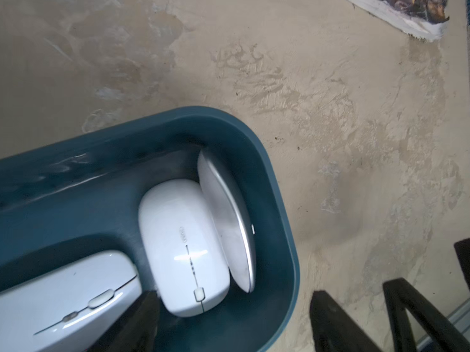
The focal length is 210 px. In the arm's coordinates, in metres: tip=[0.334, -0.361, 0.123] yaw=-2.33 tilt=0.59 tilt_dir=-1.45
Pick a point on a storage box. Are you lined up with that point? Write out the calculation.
Storage box: at (74, 192)
Where the gripper would land: (201, 251)
Gap right in the picture ~ -0.083 m
Gap up in the picture ~ 0.041 m
Picture right, in the arm's axes = (cos(yaw), sin(yaw)) = (cos(-2.33), sin(-2.33)) = (-0.688, -0.725)
Picture up, in the arm's axes = (-sin(yaw), cos(yaw)) = (0.725, -0.688)
Move = gap right * picture right + gap up * picture up = -0.083 * (-0.688, -0.725) + 0.041 * (0.725, -0.688) = (0.087, 0.032) m
Goal = tip + move = (0.334, -0.361) + (0.087, 0.032) = (0.421, -0.329) m
Length of the move = sqrt(0.087**2 + 0.032**2) = 0.093 m
Lined up (within 0.02 m)? 0.093 >= 0.02, so no
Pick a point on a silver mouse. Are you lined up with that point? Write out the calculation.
Silver mouse: at (228, 222)
Where the gripper would land: (201, 251)
Gap right in the picture ~ 0.015 m
Gap up in the picture ~ 0.020 m
Picture right, in the arm's axes = (cos(yaw), sin(yaw)) = (cos(-2.33), sin(-2.33)) = (-0.688, -0.725)
Picture up, in the arm's axes = (-sin(yaw), cos(yaw)) = (0.725, -0.688)
Move = gap right * picture right + gap up * picture up = 0.015 * (-0.688, -0.725) + 0.020 * (0.725, -0.688) = (0.004, -0.025) m
Goal = tip + move = (0.334, -0.361) + (0.004, -0.025) = (0.338, -0.386) m
Length of the move = sqrt(0.004**2 + (-0.025)**2) = 0.025 m
Lined up (within 0.02 m)? 0.025 >= 0.02, so no
